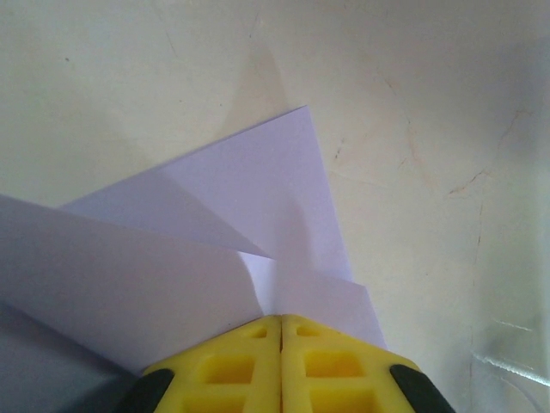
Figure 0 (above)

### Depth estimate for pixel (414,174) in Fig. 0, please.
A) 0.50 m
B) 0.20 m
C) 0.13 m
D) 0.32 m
C

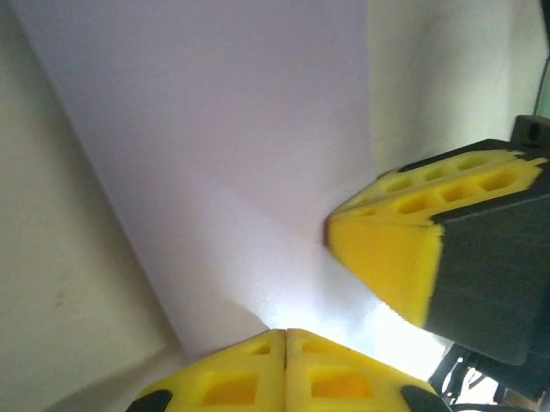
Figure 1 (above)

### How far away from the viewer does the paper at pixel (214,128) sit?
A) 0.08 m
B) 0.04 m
A

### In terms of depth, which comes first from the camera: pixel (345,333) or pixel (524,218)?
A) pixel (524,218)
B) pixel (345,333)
A

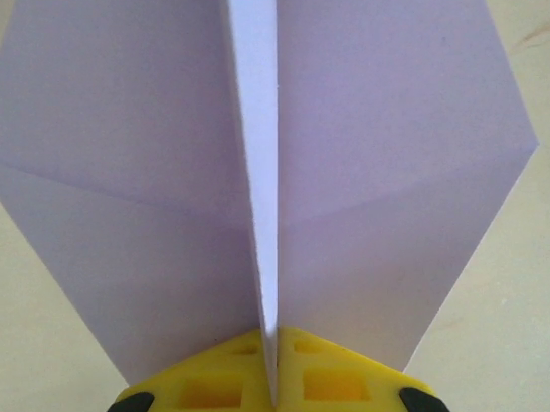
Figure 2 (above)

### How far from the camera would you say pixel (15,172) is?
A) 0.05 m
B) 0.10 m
B

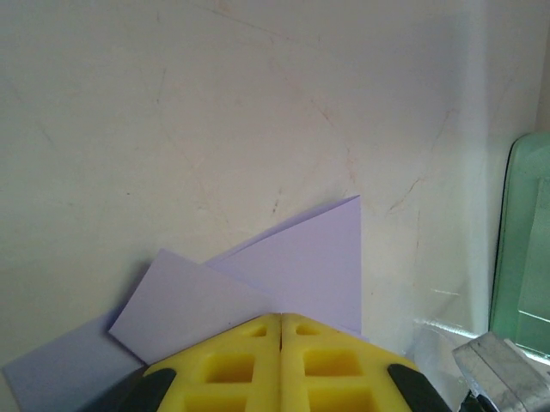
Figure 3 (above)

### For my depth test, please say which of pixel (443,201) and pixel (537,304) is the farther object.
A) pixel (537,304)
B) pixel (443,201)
A

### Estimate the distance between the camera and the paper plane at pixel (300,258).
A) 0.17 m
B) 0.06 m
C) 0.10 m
C

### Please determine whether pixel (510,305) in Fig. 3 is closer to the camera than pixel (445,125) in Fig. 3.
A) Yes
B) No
B

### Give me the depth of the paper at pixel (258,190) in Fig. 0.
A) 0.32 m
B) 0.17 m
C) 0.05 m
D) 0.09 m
D

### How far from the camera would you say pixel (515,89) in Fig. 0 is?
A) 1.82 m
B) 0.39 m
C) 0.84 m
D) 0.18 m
D

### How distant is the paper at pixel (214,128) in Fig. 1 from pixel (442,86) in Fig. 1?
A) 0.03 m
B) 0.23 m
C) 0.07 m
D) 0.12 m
D

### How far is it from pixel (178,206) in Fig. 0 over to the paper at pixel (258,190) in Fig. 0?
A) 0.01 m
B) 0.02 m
B

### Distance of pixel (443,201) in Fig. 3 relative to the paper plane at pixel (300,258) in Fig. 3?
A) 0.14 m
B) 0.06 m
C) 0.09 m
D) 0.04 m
A

